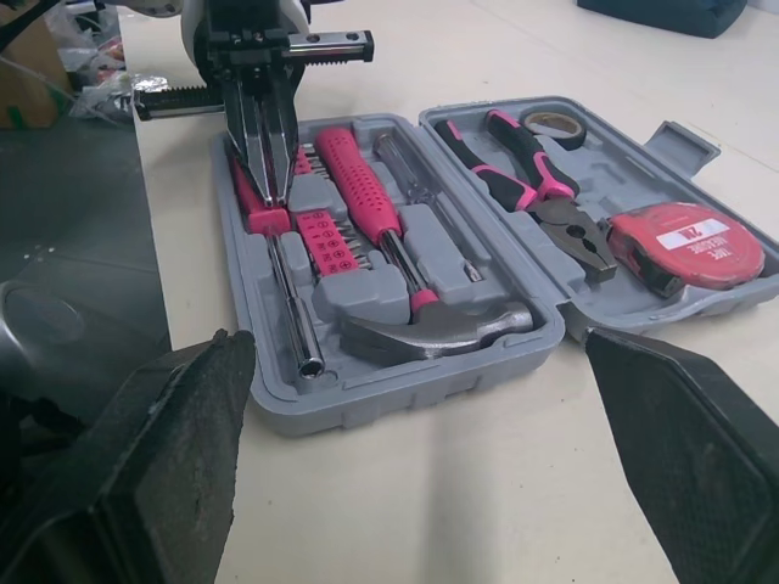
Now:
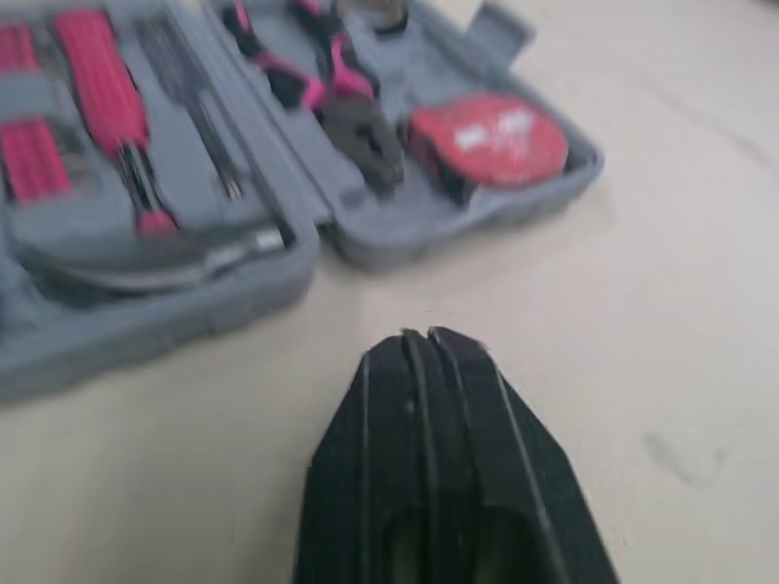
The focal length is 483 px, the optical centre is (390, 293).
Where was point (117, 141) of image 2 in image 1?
[383, 232]
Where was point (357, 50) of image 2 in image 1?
[552, 161]
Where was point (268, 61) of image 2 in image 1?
[484, 169]
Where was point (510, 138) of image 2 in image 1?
[709, 242]
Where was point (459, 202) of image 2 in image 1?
[662, 296]
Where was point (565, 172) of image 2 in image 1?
[763, 274]
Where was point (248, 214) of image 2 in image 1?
[492, 295]
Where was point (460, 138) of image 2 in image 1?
[663, 240]
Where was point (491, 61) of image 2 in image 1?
[674, 173]
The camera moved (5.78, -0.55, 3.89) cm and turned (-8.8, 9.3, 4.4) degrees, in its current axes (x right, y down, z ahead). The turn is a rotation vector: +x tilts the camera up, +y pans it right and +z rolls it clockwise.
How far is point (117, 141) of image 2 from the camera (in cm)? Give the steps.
In image 1: (383, 232)
Lens distortion: small
Corrected for the turn = (383, 232) rotated by (8.8, -9.3, -4.4) degrees = (294, 157)
Shift in x = 294 - 117 = 177 px
Pixels from centre = 294 - 390 = -96 px
Depth = (focal length * move right - pixels from centre * move ahead) / shift = (483 * 5.78 - (-96) * 3.89) / 177 = (2791.74 - (-373.44)) / 177 = 3165.18 / 177 = 17.9 cm
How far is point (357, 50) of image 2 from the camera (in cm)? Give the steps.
In image 1: (552, 161)
Lens distortion: small
Corrected for the turn = (552, 161) rotated by (8.8, -9.3, -4.4) degrees = (462, 75)
Shift in x = 462 - 357 = 105 px
Pixels from centre = 462 - 390 = 72 px
Depth = (focal length * move right - pixels from centre * move ahead) / shift = (483 * 5.78 - 72 * 3.89) / 105 = (2791.74 - 280.08) / 105 = 2511.66 / 105 = 23.9 cm
